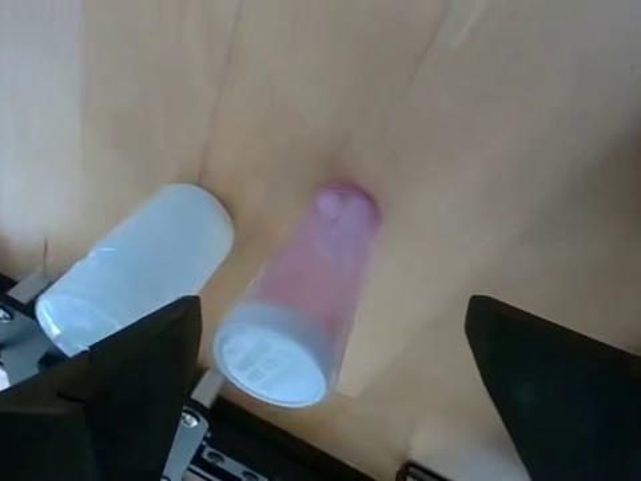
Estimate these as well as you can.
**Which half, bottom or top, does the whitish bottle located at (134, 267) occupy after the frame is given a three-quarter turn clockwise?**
Bottom

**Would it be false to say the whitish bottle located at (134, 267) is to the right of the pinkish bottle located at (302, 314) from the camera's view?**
Yes

